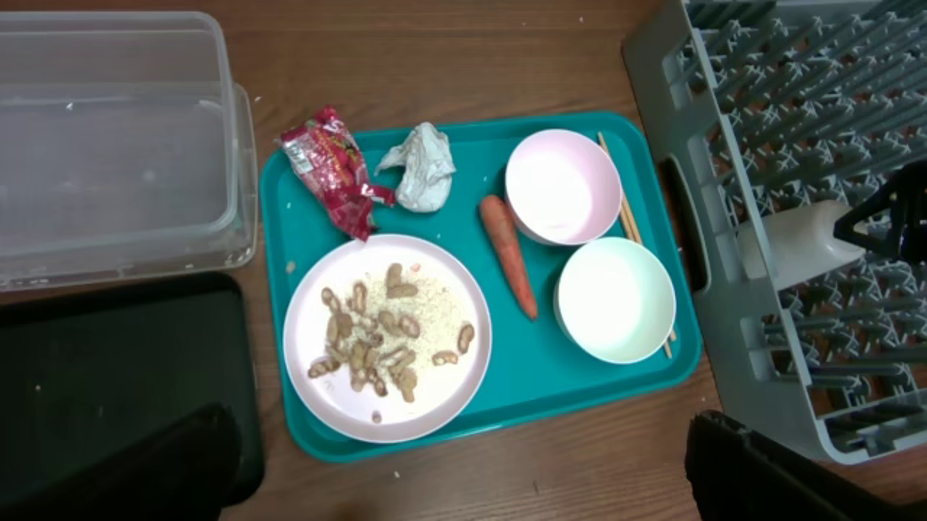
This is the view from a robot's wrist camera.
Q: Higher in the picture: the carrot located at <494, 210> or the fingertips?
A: The carrot located at <494, 210> is higher in the picture.
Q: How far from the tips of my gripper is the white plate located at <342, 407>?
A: Measured from the fingertips, the white plate located at <342, 407> is 35.6 centimeters away.
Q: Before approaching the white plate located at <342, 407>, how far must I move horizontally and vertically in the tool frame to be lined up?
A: In the end effector's frame, pointing the fingers straight at the white plate located at <342, 407> calls for a shift of 11.0 centimeters to the left and 23.0 centimeters down.
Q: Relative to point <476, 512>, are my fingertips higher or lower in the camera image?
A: The fingertips are higher in the camera image.
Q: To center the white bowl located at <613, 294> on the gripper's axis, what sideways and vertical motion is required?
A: The alignment correction needed for the white bowl located at <613, 294> in gripper coordinates is 14.6 centimeters to the right and 16.1 centimeters down.
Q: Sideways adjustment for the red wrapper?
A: The lateral move that lines the hand up with the red wrapper is 14.0 centimeters to the left.
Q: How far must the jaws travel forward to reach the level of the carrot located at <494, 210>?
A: Depth-wise, along the approach, the carrot lies in front of the fingers by 36.5 centimeters.
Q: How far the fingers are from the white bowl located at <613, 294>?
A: The distance separating the white bowl located at <613, 294> from the fingertips is 39.8 centimeters.
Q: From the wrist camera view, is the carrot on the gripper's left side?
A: No
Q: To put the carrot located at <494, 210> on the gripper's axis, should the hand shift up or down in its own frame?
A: To aim directly at the carrot located at <494, 210>, the end effector must shift, in its own frame, down.
